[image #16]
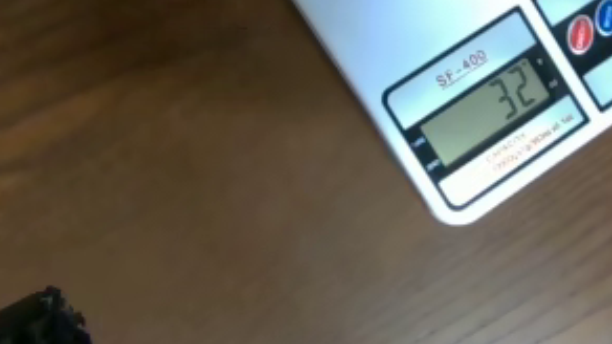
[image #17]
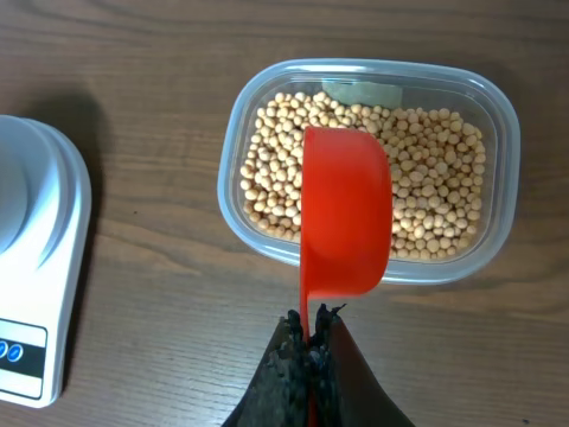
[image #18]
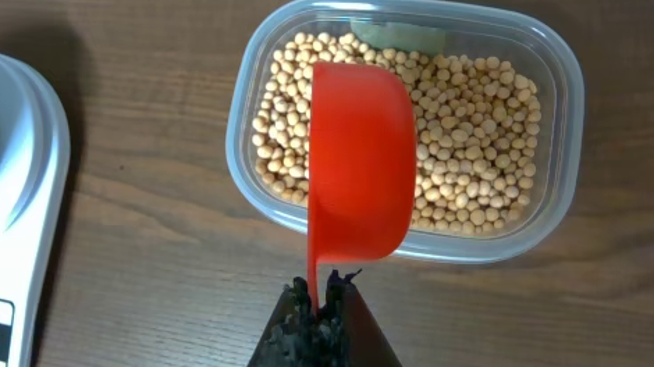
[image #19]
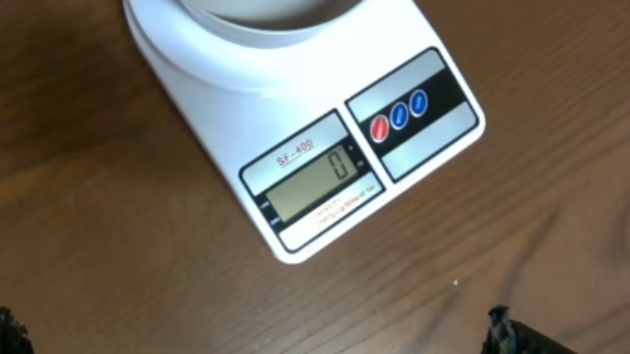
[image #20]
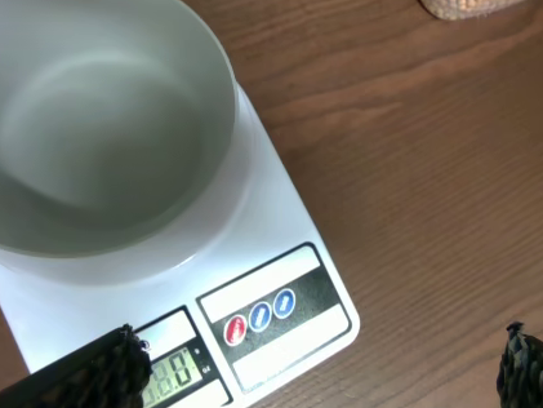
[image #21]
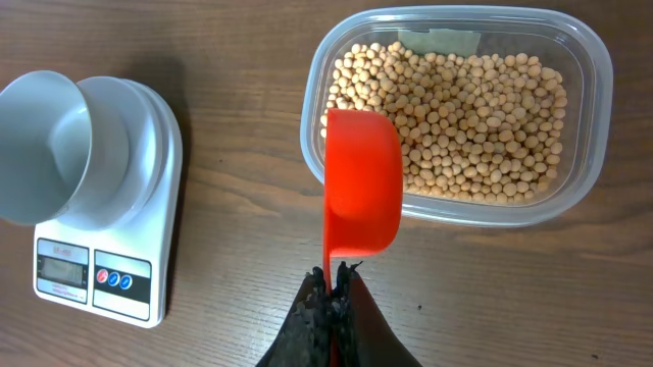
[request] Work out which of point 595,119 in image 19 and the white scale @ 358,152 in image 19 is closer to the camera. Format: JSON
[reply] {"value": "white scale @ 358,152 in image 19"}
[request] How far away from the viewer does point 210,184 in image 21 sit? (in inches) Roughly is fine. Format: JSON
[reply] {"value_in": 12}
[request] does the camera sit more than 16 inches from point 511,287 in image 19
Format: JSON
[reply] {"value": false}
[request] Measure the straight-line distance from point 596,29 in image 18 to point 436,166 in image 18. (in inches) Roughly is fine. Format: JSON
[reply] {"value_in": 6}
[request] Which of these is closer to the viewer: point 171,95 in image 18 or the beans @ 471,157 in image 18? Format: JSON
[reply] {"value": "beans @ 471,157 in image 18"}
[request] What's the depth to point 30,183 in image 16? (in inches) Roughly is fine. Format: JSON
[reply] {"value_in": 11}
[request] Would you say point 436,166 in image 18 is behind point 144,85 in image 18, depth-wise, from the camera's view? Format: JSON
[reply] {"value": false}
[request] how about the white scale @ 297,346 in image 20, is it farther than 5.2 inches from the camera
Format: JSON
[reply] {"value": true}
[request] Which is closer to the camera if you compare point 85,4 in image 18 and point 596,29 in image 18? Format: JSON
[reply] {"value": "point 596,29 in image 18"}
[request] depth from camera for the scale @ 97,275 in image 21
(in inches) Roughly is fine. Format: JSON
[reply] {"value_in": 12}
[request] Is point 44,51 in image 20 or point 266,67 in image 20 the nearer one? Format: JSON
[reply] {"value": "point 44,51 in image 20"}
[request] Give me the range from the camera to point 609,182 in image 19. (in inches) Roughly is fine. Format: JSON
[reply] {"value_in": 13}
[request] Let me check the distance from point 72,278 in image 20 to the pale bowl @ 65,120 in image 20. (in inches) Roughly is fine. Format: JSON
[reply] {"value_in": 3}
